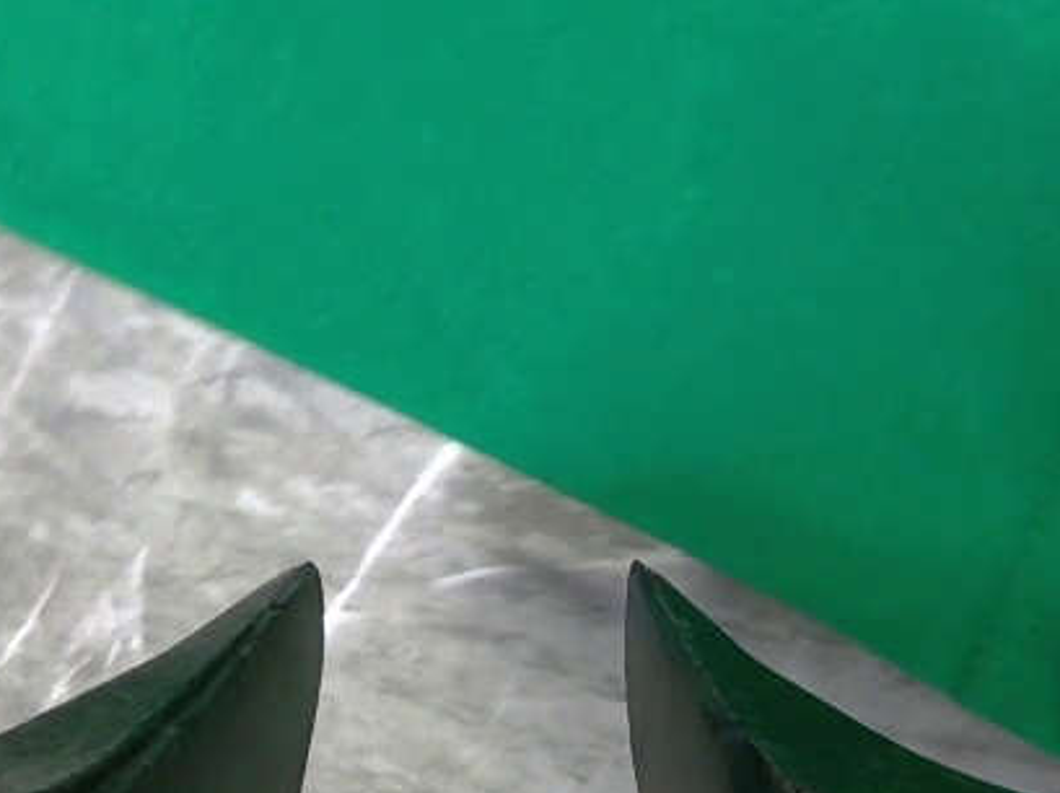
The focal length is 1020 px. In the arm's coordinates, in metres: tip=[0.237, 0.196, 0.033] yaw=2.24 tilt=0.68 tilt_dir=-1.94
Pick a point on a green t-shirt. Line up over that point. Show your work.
Green t-shirt: at (695, 164)
Where the gripper would land: (527, 542)
Gap right in the image ≈ 0.026 m
Gap up in the image ≈ 0.060 m
Image right, in the arm's axes = (cos(yaw), sin(yaw)) = (cos(2.24), sin(2.24)) = (-0.620, 0.784)
Image up, in the arm's axes = (-sin(yaw), cos(yaw)) = (-0.784, -0.620)
Move = gap right × image right + gap up × image up = 0.026 × (-0.620, 0.784) + 0.060 × (-0.784, -0.620) = (-0.063, -0.017) m
Target = tip + move = (0.237, 0.196) + (-0.063, -0.017) = (0.174, 0.179) m
Distance to move = √((-0.063)² + (-0.017)²) = 0.065 m
Already lined up (within 0.02 m)? 0.065 ≥ 0.02, so no
